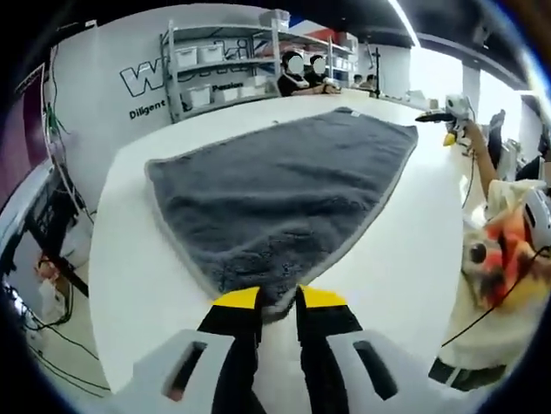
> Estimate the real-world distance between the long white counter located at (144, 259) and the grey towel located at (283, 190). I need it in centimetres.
17.1cm
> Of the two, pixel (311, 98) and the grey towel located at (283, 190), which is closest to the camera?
The grey towel located at (283, 190)
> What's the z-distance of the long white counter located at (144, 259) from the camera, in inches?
5.9in
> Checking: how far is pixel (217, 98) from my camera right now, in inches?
83.3in
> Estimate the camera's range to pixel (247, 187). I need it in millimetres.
220mm
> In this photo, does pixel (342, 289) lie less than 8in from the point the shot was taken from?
Yes
